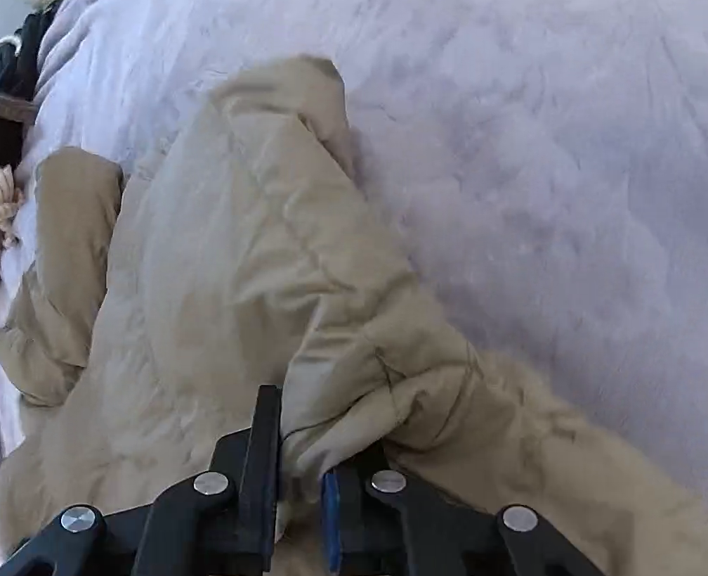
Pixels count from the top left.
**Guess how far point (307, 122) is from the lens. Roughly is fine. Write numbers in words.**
One hundred twenty-seven millimetres.

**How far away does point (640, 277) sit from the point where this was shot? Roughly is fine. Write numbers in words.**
One hundred ten millimetres.

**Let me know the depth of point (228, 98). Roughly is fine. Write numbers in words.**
One hundred thirty-six millimetres.

